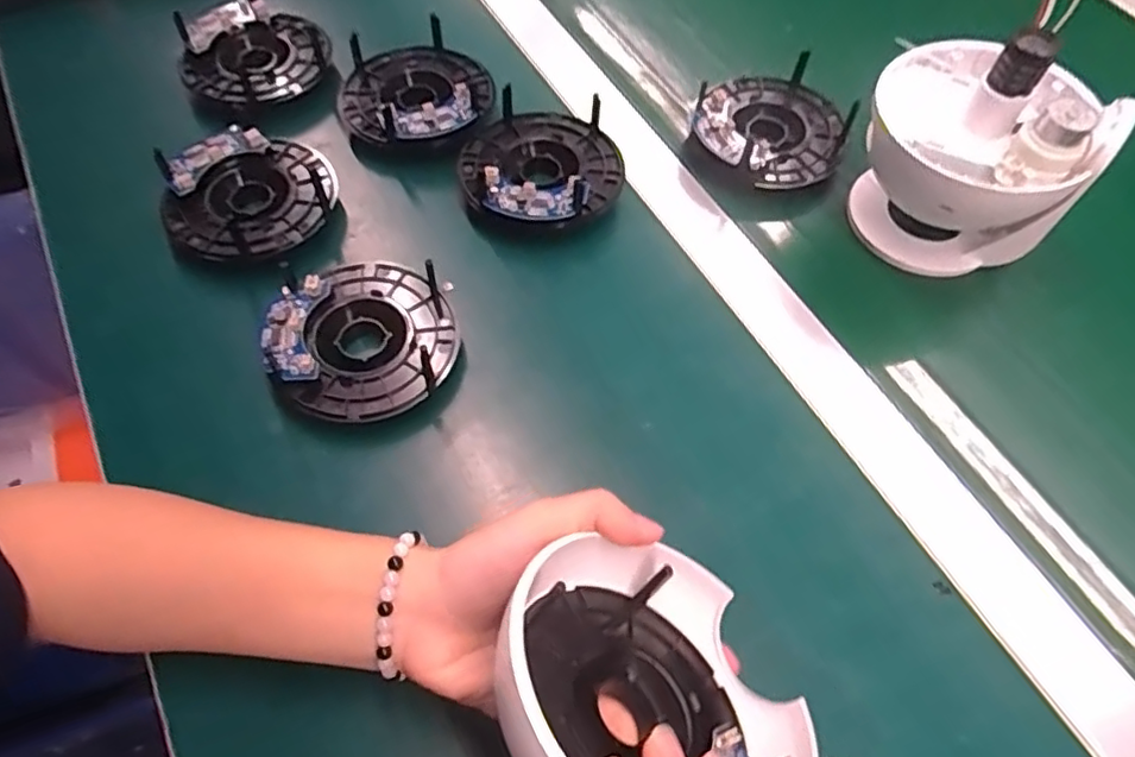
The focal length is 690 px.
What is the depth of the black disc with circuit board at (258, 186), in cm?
41.4
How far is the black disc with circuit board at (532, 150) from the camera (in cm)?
42.4
